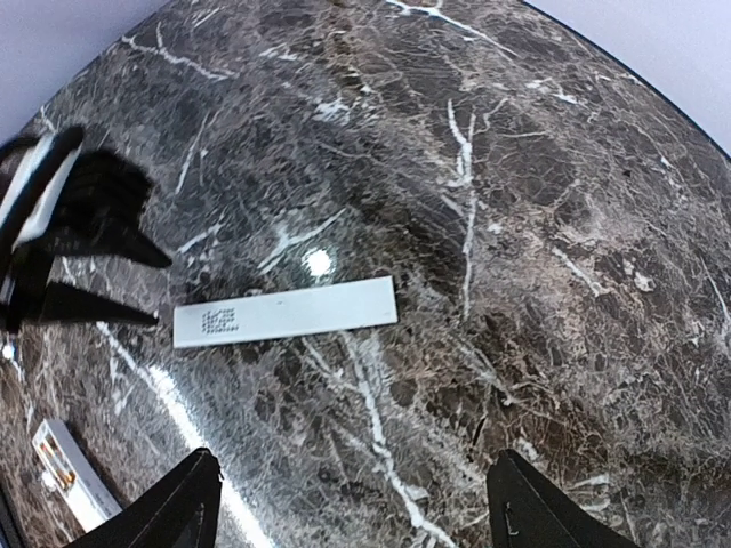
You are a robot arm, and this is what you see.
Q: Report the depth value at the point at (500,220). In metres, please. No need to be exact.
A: Approximately 0.24 metres.
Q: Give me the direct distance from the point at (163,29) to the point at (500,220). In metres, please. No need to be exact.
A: Roughly 0.48 metres.
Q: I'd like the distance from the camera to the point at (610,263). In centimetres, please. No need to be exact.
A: 22 centimetres.
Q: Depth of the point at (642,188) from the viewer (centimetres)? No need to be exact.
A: Roughly 23 centimetres.
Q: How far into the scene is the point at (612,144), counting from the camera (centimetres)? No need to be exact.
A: Looks like 24 centimetres.
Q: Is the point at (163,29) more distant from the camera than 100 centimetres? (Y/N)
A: N
